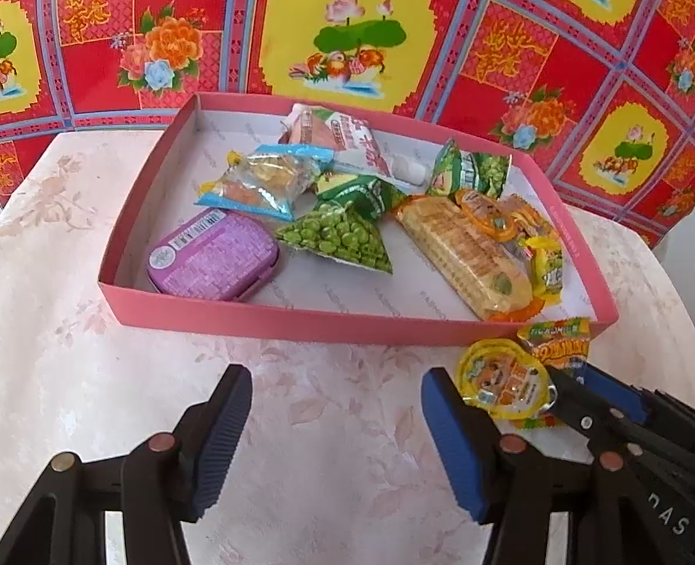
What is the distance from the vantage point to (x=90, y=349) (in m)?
0.138

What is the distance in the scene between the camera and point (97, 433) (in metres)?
0.119

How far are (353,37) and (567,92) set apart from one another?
183mm

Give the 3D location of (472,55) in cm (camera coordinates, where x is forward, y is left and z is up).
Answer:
(20.7, -9.2, 16.3)

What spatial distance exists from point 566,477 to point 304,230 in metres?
0.151

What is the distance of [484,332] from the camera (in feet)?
0.555

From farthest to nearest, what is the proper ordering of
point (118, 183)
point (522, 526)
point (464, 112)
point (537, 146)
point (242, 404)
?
point (537, 146)
point (464, 112)
point (118, 183)
point (242, 404)
point (522, 526)

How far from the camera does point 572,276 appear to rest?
8.87 inches

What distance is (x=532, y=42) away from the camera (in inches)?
7.55

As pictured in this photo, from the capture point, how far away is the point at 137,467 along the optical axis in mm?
60

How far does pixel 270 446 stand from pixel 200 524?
1.89 inches

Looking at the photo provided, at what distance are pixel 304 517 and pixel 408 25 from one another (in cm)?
28.4

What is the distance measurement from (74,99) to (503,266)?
338 millimetres

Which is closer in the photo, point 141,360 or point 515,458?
point 515,458

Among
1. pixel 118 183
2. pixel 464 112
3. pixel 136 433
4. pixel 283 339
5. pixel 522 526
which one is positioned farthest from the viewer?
pixel 464 112

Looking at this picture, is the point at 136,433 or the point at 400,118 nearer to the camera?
the point at 136,433

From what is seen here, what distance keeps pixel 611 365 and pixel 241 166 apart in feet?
0.962

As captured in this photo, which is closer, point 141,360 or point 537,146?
point 141,360

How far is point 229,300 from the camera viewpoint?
0.156 metres

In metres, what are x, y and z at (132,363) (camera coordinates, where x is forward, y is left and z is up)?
(0.142, 0.101, -0.038)

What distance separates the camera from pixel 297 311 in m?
0.139

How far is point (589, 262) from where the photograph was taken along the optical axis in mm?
212

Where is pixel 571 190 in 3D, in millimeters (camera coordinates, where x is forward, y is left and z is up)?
(319, -243, 98)
